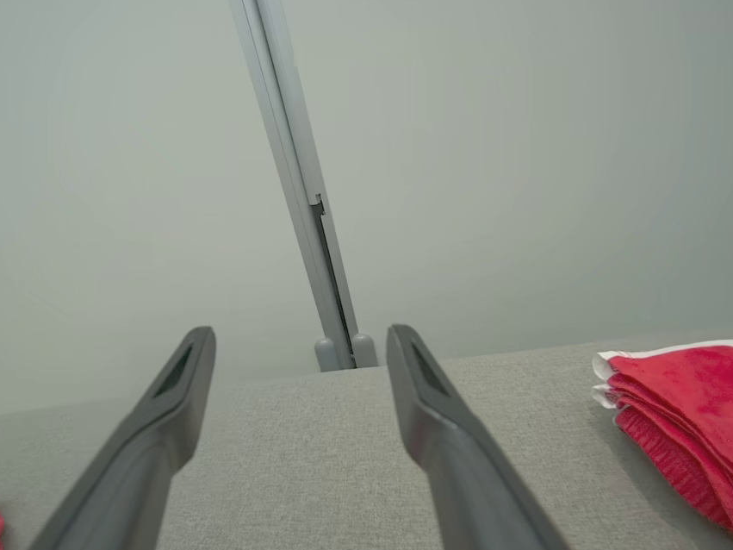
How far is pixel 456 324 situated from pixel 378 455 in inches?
18.58

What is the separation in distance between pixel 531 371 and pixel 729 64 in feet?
1.620

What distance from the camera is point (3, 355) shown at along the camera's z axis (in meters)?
0.891

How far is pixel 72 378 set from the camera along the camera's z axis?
0.902 metres

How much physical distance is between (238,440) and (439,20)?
0.576 metres

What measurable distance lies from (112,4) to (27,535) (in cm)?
70.4

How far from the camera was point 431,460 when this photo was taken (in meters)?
0.081

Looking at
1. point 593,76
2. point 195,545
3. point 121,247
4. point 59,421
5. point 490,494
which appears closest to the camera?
point 490,494

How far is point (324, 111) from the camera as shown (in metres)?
0.643

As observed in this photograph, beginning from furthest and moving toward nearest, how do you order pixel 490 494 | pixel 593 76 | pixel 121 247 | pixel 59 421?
pixel 121 247 > pixel 593 76 > pixel 59 421 > pixel 490 494

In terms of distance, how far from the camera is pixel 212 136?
0.661m

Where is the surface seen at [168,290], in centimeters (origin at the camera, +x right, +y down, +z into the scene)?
(-38.5, 3.0, 78.6)

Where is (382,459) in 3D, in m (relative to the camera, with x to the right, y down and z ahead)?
(0.011, 0.136, 0.323)

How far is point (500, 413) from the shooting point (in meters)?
0.354

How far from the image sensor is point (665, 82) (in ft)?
1.955

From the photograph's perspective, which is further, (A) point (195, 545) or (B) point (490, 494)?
(A) point (195, 545)

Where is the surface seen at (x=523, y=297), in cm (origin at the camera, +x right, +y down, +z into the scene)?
(25.0, 3.6, 74.4)

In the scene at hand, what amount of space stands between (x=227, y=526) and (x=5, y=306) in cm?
89.8

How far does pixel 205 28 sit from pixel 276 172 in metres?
0.239

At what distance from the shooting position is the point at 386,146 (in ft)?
2.158

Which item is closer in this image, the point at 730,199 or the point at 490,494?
the point at 490,494

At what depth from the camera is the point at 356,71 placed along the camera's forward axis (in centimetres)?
61.8
